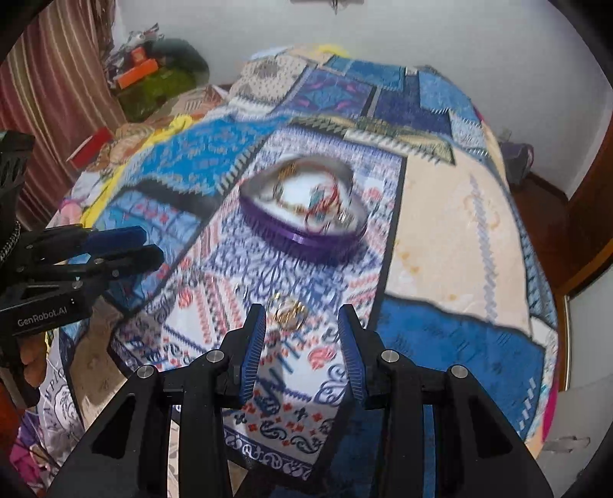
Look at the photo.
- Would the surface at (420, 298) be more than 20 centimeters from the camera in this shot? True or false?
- False
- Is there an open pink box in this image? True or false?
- False
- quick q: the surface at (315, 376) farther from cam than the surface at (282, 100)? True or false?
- False
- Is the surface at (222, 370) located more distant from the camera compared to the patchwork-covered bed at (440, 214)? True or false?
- False
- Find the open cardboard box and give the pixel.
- I can't spot any open cardboard box.
